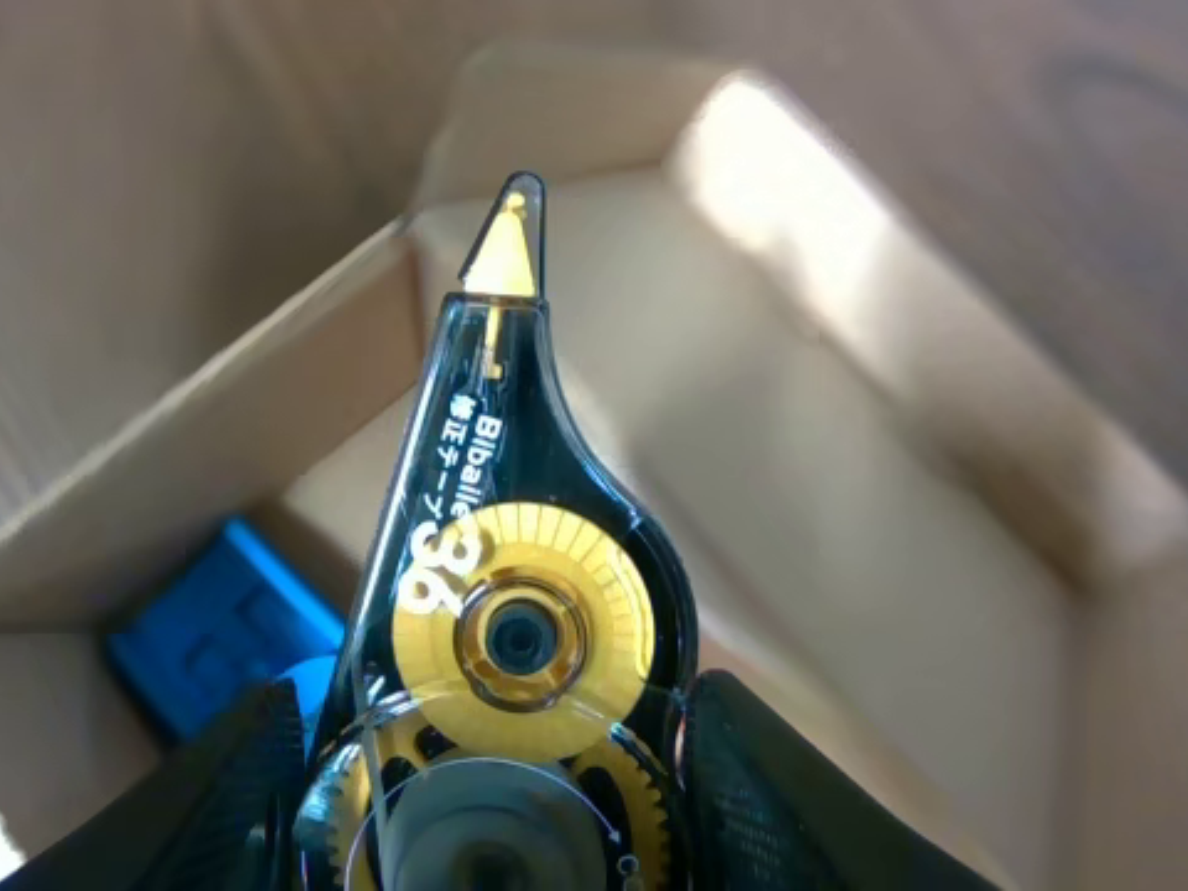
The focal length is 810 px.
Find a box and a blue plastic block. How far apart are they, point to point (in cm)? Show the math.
Box: at (1001, 681), depth ≈ 25.0 cm
Blue plastic block: at (241, 619), depth ≈ 23.6 cm
Difference in the image plane ≈ 23.5 cm
Depth difference = 25.0 - 23.6 = 1.4 cm
Total distance = √(difference in the image plane² + depth difference²) = √(23.5² + 1.4²) = 23.5 cm
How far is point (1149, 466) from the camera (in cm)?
22.9
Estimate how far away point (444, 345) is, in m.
0.086
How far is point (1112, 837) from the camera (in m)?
0.234
